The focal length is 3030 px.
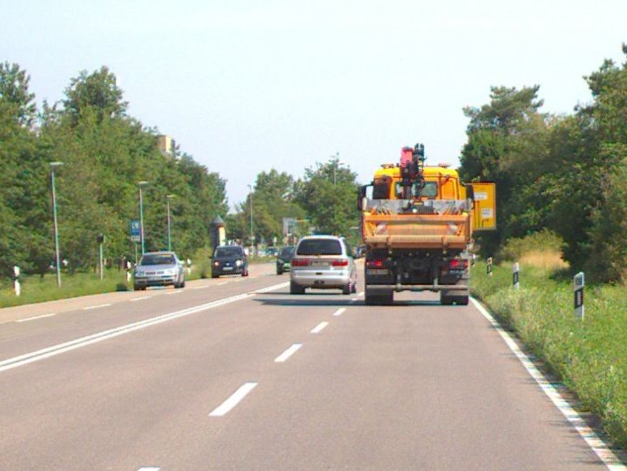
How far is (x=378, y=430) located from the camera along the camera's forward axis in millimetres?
24686

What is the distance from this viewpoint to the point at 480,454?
21.7m

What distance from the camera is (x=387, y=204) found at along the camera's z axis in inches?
2753

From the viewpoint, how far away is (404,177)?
7542 cm

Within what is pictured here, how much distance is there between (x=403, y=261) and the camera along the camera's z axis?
7061 cm

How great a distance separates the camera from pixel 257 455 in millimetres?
21761
